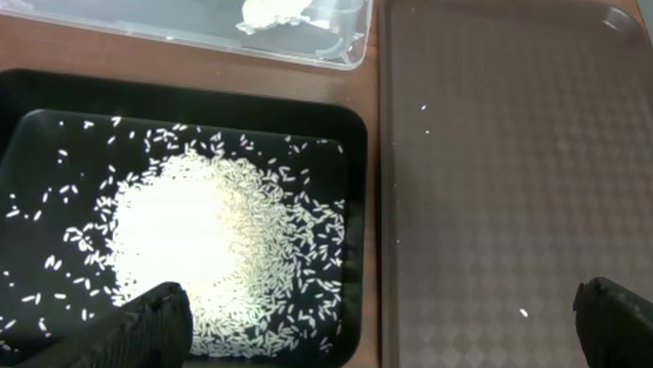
[request] Find the left/right offset of the black tray at (26, 109) relative to the tips of the gripper. Measure in centimetres. Digits only. Count right as positive.
[reply] -26.4
[request] How far ahead along the tool axis is the black tray at (26, 109) from the TCP, in centimetres? Digits only.
[reply] 23.7
[request] Gripper needs to go left or right to reach the brown serving tray at (540, 199)?
[reply] right
[request] How far ahead of the fingertips is the brown serving tray at (540, 199), measured along the gripper's pointing direction, in centimetres? Digits only.
[reply] 25.6
